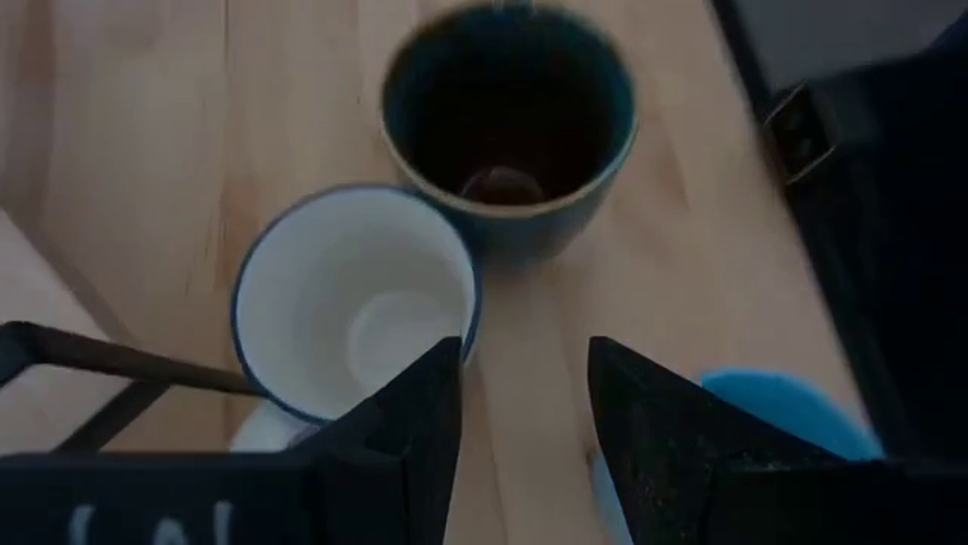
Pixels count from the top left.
In the left-right direction, how far is the mug at pixel (324, 267) from the fingers, in millimetres? Answer in JSON. Count right as positive. Answer: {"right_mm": -73}
Along the approach axis only, how far from the fingertips to the mug at pixel (324, 267), in millimetres? Answer in JSON. Answer: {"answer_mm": 82}
